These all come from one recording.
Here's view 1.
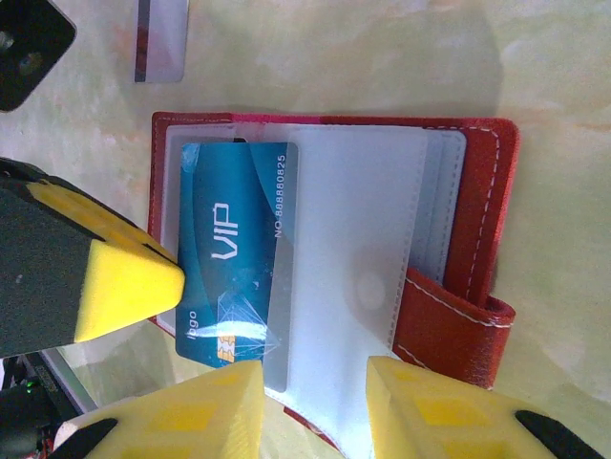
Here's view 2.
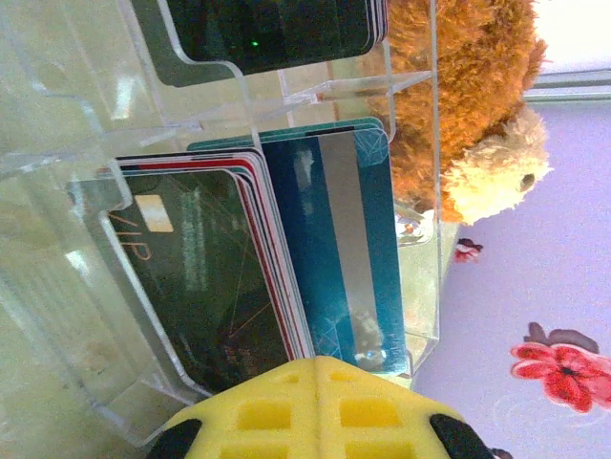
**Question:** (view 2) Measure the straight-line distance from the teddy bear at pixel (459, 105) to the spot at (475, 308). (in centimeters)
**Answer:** 38.8 centimetres

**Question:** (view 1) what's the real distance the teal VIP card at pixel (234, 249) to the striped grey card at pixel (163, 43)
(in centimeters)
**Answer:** 11.9 centimetres

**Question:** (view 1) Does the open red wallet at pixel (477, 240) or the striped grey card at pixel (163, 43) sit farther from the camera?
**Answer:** The striped grey card

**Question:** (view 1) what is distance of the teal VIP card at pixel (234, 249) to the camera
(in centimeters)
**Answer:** 13.4 centimetres

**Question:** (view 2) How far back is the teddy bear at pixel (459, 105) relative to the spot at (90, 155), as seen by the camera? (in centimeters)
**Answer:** 7.0 centimetres

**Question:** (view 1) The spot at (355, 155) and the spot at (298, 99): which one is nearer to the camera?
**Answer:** The spot at (355, 155)

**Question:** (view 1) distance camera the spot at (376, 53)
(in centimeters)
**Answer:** 10.7 centimetres

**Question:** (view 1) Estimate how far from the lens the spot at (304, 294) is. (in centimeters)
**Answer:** 11.6 centimetres

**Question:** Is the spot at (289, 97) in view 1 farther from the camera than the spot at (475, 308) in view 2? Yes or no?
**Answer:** No

